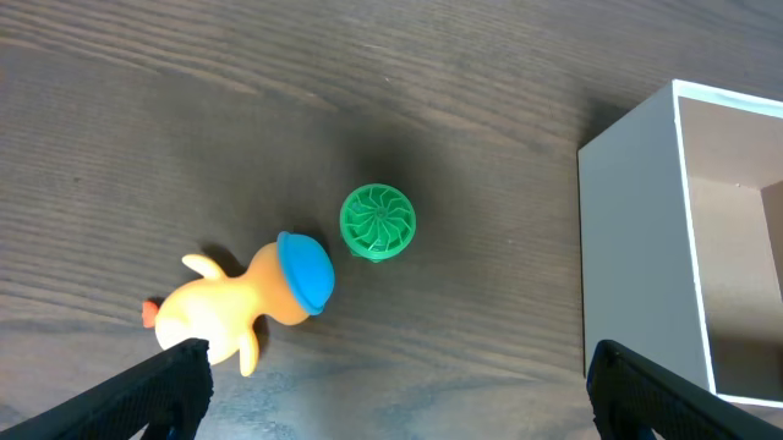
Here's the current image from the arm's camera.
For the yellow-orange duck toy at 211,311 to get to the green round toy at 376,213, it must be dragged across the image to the right.
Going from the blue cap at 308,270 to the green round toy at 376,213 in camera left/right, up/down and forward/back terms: 3.8 cm right, 3.4 cm up and 3.3 cm forward.
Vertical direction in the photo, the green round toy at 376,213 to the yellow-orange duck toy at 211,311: down.
